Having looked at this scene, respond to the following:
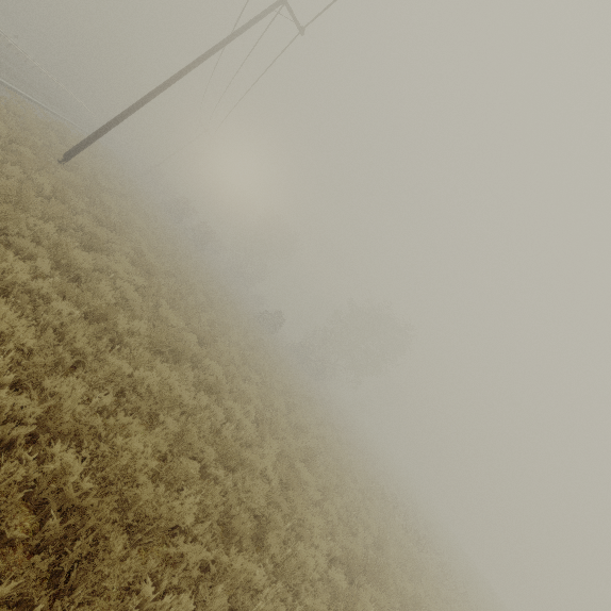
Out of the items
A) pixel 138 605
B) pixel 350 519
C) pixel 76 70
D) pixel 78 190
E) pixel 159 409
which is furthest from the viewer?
pixel 76 70

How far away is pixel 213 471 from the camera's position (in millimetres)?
6455

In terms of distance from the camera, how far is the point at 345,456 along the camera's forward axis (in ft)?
58.9

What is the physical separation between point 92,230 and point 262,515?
9.16 metres

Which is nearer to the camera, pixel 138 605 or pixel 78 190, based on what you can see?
pixel 138 605

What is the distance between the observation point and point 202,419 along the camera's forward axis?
710 centimetres

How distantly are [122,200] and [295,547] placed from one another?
1993 centimetres

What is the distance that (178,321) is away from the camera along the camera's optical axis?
11089 mm

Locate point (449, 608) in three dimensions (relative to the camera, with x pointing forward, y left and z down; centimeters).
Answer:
(1339, -574, 1204)

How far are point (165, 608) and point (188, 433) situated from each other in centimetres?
274

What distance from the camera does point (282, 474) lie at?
858 centimetres

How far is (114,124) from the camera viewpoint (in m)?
14.2

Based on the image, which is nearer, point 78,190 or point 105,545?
point 105,545

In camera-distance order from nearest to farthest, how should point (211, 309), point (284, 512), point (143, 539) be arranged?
point (143, 539) < point (284, 512) < point (211, 309)

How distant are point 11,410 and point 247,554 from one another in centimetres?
366

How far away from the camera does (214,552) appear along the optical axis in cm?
473

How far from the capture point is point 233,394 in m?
10.5

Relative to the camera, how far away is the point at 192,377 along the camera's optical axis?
8.63 metres

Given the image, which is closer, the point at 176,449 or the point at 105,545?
the point at 105,545
